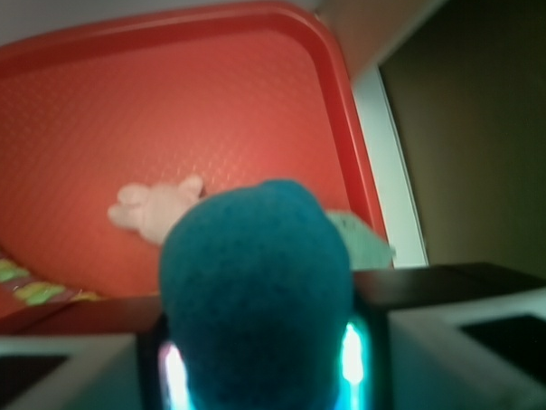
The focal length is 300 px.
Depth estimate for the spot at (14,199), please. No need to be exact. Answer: 19 cm.
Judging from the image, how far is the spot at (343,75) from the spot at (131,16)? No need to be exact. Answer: 16 cm.
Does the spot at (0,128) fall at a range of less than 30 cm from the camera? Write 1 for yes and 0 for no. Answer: 1
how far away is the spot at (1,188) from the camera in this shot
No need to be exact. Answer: 19 cm.
